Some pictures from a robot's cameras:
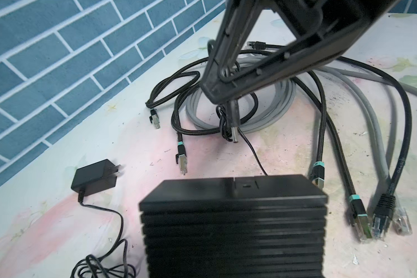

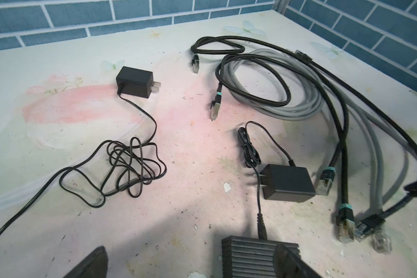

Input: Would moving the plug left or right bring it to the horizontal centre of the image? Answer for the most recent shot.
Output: right
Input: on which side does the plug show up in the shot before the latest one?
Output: right
